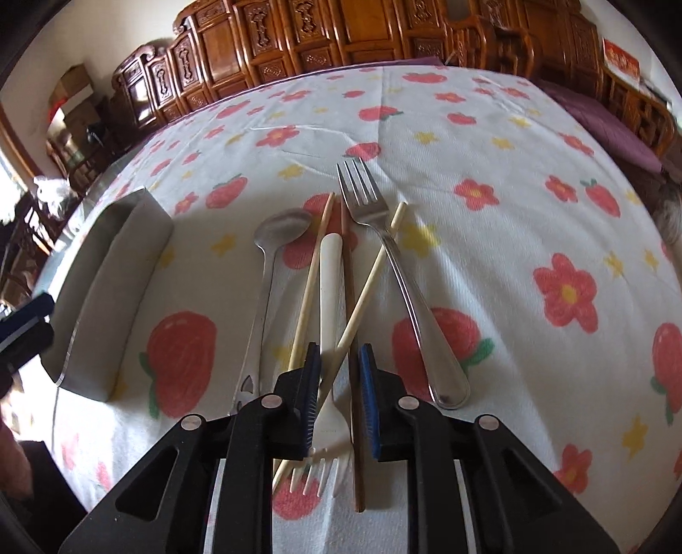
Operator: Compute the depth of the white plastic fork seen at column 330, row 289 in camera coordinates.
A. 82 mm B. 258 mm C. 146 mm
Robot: C
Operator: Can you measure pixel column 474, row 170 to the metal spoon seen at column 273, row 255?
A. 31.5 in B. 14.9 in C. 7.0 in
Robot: C
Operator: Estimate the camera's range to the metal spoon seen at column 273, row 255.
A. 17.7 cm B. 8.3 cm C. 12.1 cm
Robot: A
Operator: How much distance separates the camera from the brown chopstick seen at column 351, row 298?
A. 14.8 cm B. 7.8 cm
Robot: A
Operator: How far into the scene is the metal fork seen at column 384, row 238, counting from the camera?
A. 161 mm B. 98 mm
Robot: A
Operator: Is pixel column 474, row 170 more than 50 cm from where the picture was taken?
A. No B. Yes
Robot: A
